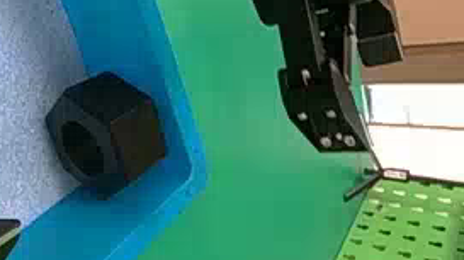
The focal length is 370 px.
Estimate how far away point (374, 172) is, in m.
0.902
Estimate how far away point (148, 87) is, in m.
0.305
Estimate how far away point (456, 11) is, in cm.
204.6
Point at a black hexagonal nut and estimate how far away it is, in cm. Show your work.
Position in the image: (102, 118)
Edges: (73, 87), (138, 174)
Size in the image = √((138 − 73)² + (174 − 87)²) = 109 px
Actual size ≈ 8.6 cm
Distance = focal length × actual size ÷ size in the image = 370 × 8.6 ÷ 109 = 29.2 cm
